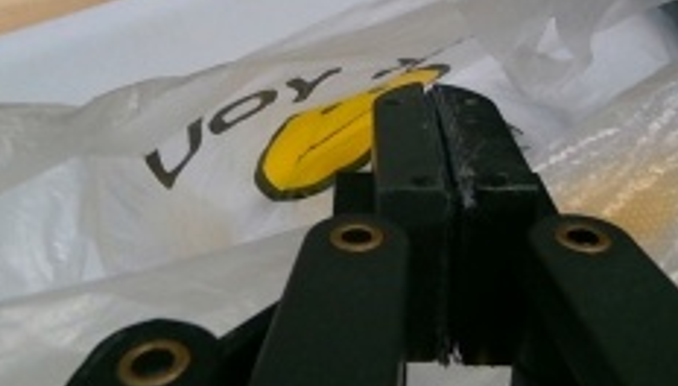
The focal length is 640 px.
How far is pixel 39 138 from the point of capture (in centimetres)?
29.3

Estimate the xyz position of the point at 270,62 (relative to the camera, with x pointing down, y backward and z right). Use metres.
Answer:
(-0.070, -0.335, -0.036)

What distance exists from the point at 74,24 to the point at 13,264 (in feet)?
0.45

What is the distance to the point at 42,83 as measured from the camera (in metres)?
0.31

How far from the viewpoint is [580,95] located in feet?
1.29

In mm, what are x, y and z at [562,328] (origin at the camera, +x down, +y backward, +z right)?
(14, -64, 23)

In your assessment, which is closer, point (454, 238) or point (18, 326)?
point (454, 238)

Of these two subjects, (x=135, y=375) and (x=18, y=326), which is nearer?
(x=135, y=375)

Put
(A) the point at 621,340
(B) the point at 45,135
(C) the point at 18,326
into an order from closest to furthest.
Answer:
1. (A) the point at 621,340
2. (C) the point at 18,326
3. (B) the point at 45,135

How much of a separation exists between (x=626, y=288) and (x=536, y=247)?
1.1 centimetres

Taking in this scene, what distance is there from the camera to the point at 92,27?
1.088 ft

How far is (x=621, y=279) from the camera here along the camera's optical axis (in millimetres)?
65

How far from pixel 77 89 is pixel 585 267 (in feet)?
0.99

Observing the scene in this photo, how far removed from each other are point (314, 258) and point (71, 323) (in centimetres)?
20.2

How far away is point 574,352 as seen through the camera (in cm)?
6.2

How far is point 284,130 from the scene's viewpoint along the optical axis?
0.32 m

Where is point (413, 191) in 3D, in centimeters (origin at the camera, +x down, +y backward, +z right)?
(0.0, -8.0, 0.9)

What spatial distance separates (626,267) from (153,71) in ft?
0.99

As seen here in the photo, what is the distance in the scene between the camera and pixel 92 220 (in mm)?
275

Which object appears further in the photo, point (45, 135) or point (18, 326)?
point (45, 135)

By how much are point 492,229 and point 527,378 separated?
18 mm

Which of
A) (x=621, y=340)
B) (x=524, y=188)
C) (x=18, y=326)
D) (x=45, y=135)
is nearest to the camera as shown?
(x=621, y=340)

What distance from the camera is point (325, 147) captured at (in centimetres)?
32.2
